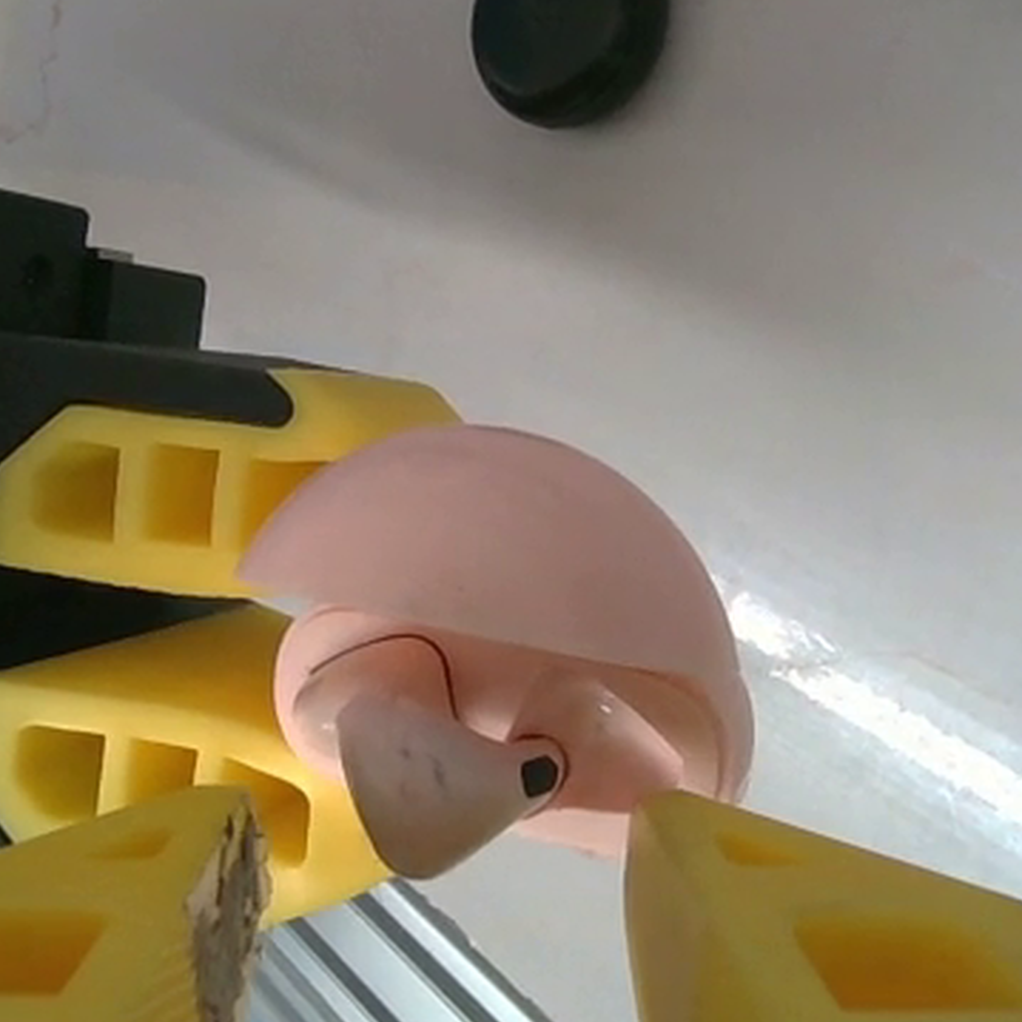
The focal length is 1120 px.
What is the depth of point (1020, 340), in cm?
20.9
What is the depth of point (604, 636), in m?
0.09
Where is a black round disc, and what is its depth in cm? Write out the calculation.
Pixel: (567, 18)
Edges: (473, 15), (667, 15)
Span in pixels = 667 - 473 = 194 px
Real span: about 4.6 cm
Distance from the camera = focal length * real span / span in pixels = 1120 * 4.6 / 194 = 26.6 cm
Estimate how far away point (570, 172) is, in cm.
27.3
